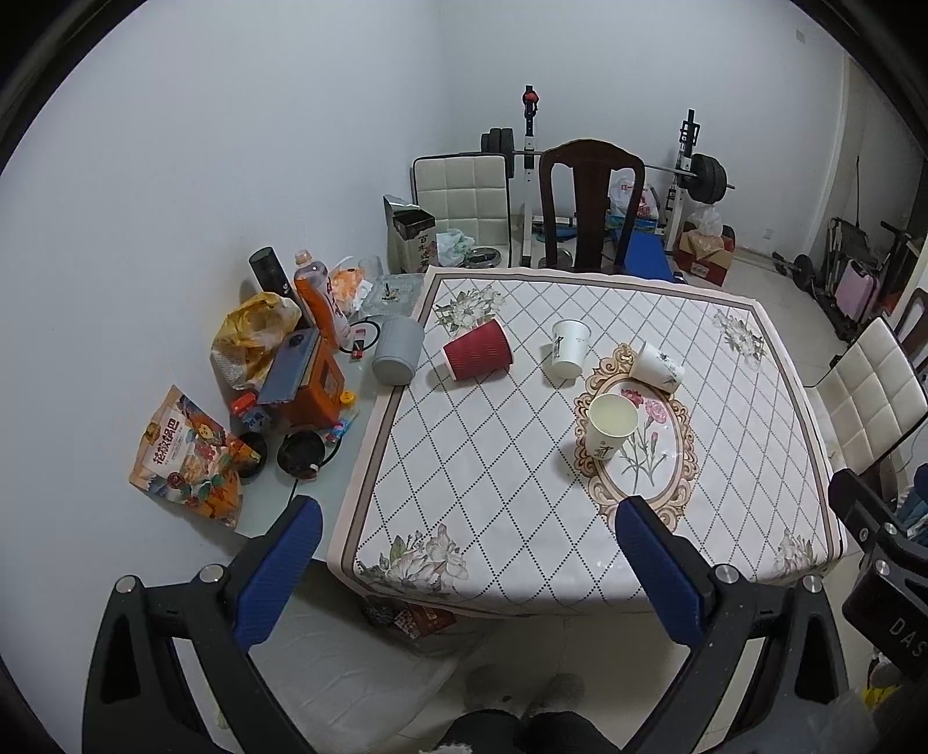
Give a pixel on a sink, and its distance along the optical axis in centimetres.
This image doesn't seem to have a sink in it.
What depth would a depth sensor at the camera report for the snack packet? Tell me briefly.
Close to 41.9 centimetres.
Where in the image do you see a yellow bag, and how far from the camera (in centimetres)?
[255, 330], 54.9 centimetres
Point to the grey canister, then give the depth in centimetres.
[398, 350], 60.6 centimetres
